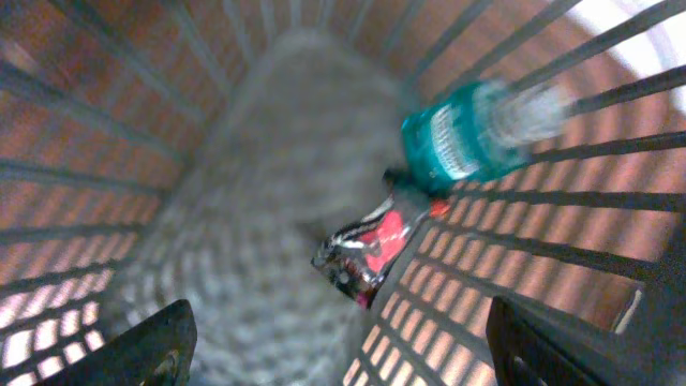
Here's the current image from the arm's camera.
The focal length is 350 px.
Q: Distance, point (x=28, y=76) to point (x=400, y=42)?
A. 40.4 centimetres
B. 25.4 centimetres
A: B. 25.4 centimetres
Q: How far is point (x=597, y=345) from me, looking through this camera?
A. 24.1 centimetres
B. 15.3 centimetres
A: B. 15.3 centimetres
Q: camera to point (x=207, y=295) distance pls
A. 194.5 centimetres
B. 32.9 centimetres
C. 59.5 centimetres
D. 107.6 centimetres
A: B. 32.9 centimetres
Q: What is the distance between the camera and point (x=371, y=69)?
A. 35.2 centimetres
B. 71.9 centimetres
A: A. 35.2 centimetres
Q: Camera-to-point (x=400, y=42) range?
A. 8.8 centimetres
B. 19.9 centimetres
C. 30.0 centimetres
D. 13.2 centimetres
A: C. 30.0 centimetres
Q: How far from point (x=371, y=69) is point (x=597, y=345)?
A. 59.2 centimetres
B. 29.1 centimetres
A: B. 29.1 centimetres
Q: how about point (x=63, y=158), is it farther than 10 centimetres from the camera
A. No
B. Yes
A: B. Yes
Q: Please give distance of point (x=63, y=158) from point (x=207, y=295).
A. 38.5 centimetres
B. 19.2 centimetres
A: B. 19.2 centimetres
